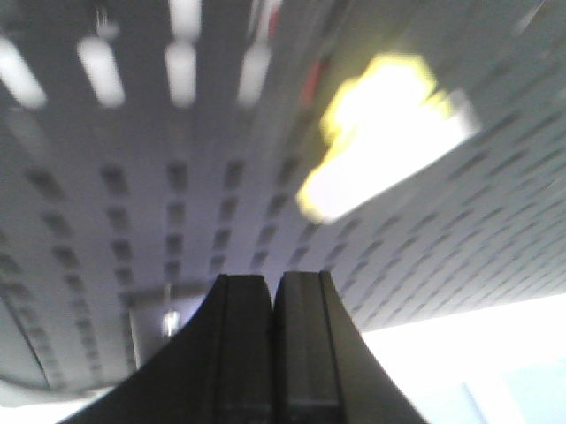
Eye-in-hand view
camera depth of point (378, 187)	6.3 inches.
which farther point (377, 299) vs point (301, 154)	Point (377, 299).
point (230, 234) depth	6.1 inches.
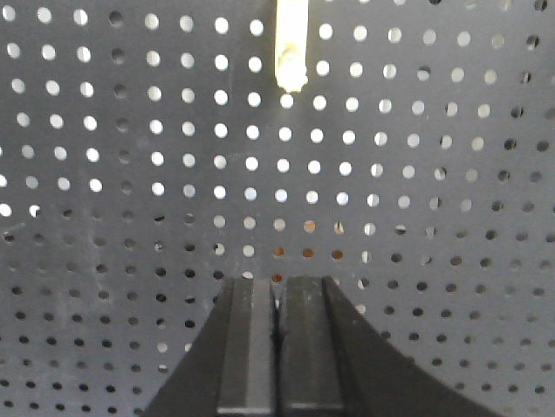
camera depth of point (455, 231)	9.1 inches.
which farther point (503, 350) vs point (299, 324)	Point (503, 350).
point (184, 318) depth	9.8 inches.
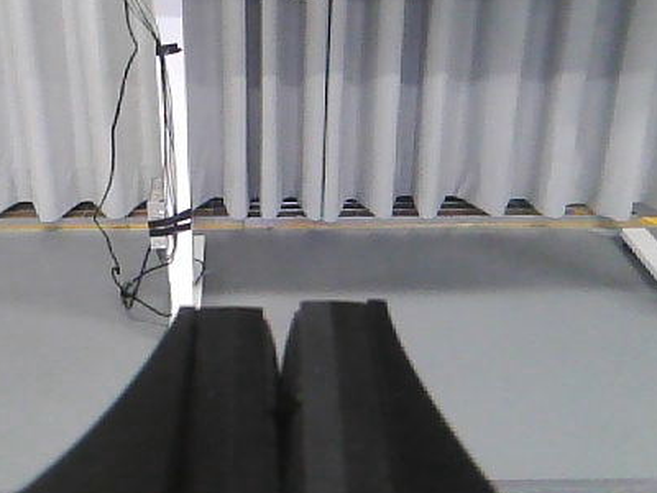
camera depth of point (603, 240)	79.1 inches.
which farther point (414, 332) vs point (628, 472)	Point (414, 332).
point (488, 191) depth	78.5 inches.
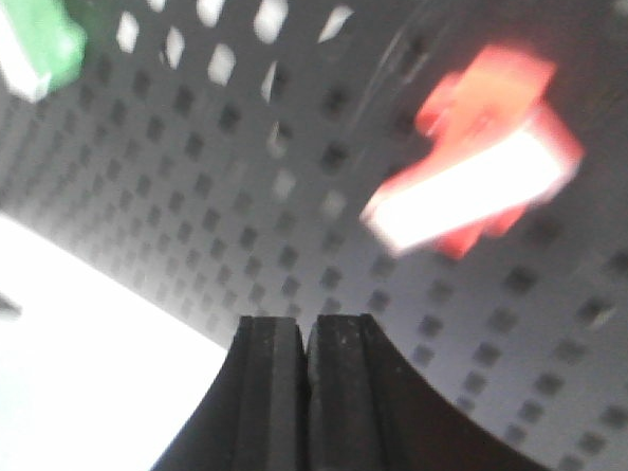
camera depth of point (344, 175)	5.9 inches.
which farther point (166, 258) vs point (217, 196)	Point (166, 258).
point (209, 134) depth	6.6 inches.
